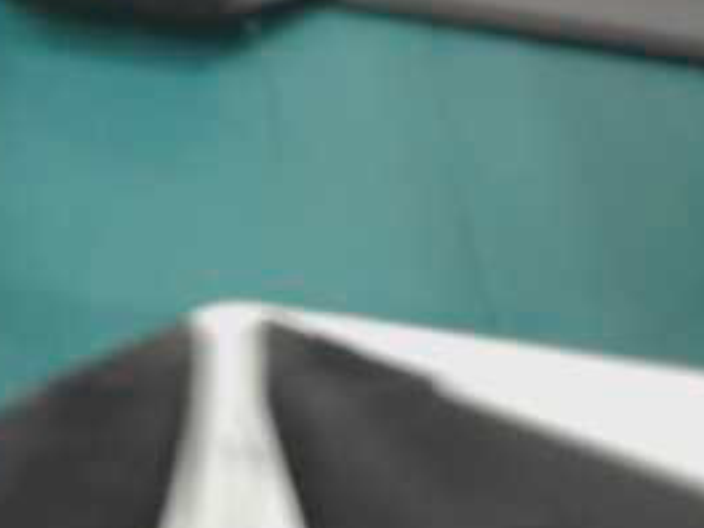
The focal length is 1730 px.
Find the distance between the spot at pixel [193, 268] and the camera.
0.635 m
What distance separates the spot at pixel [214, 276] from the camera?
0.635 m
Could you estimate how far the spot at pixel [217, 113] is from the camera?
0.734 m
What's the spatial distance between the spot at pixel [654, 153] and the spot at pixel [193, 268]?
0.252 m
